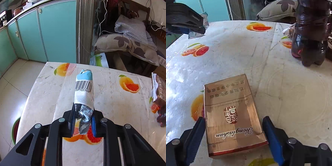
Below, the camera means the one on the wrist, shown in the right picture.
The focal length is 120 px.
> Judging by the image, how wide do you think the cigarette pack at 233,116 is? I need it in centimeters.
The cigarette pack at 233,116: about 5.2 centimeters.
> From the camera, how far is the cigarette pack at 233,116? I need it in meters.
It's roughly 0.111 meters from the lens.
